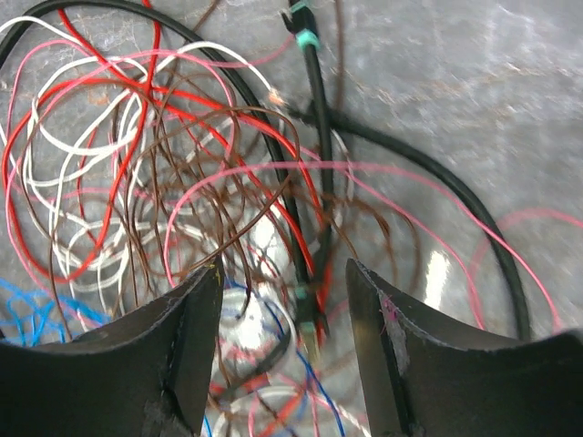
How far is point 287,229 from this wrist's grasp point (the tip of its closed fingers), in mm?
51

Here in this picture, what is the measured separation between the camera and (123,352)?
0.060 meters

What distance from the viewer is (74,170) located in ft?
0.786

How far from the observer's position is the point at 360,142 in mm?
187

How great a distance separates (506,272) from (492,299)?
15mm

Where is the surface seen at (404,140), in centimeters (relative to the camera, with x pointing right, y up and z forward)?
(5.9, 4.0, 18.1)

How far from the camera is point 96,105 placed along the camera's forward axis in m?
0.234

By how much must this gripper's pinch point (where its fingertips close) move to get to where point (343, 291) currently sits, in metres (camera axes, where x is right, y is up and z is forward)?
(0.031, -0.018, 0.042)

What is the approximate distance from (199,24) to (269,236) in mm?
134

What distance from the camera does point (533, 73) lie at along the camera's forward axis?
0.542ft

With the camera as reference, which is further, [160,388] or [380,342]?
[380,342]

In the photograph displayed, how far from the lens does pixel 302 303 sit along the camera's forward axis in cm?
18.4

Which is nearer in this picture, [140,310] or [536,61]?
[140,310]

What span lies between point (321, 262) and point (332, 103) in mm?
85

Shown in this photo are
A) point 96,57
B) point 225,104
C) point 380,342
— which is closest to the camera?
point 380,342

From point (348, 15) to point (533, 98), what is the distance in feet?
0.331

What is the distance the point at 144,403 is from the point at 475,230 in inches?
6.36

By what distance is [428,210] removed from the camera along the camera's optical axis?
17.9cm

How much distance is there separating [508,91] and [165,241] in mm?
200

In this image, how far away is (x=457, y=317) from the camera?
17.6 cm

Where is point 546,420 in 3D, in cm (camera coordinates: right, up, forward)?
(2.9, -2.3, 4.0)

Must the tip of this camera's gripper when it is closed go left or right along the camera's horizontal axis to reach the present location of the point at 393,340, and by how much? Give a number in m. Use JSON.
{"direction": "right", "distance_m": 0.027}

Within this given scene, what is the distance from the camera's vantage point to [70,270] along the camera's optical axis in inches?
9.46

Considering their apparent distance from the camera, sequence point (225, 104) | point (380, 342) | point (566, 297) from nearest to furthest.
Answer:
1. point (380, 342)
2. point (566, 297)
3. point (225, 104)

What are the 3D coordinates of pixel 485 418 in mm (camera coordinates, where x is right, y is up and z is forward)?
(29, -29, 52)

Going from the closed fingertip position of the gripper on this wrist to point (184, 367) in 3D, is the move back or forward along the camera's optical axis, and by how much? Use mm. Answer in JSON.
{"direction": "back", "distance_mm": 57}

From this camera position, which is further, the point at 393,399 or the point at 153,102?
the point at 153,102
